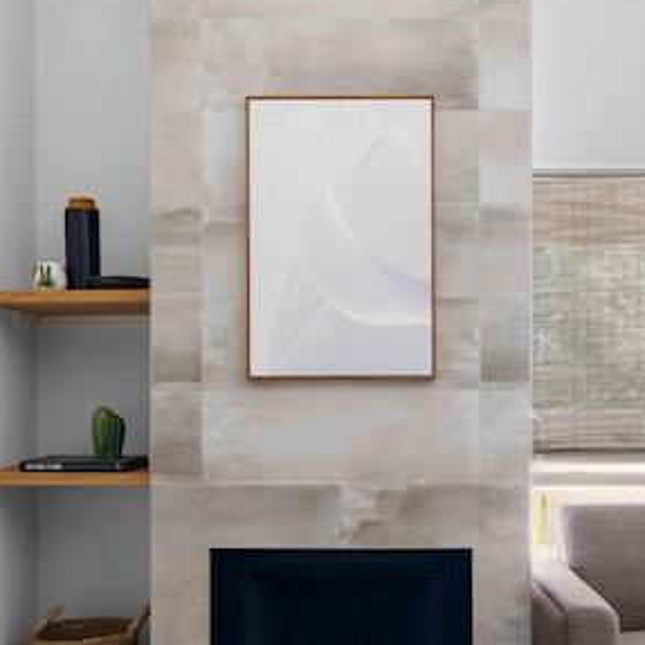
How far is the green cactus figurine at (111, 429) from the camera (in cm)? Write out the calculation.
Edges: (108, 406), (108, 460)
Physical span ≈ 18.7 cm
Apparent span = 460 - 406 = 54 px
Focal length ≈ 970 px
Distance from the camera = focal length · physical span / apparent span = 970 · 18.7 / 54 = 335.9 cm
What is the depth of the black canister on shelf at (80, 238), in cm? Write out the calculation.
Edges: (81, 197), (83, 289)
Physical span ≈ 31.6 cm
Apparent span = √((83 - 81)² + (289 - 197)²) = 92 px
Distance from the camera = focal length · physical span / apparent span = 970 · 31.6 / 92 = 333.2 cm
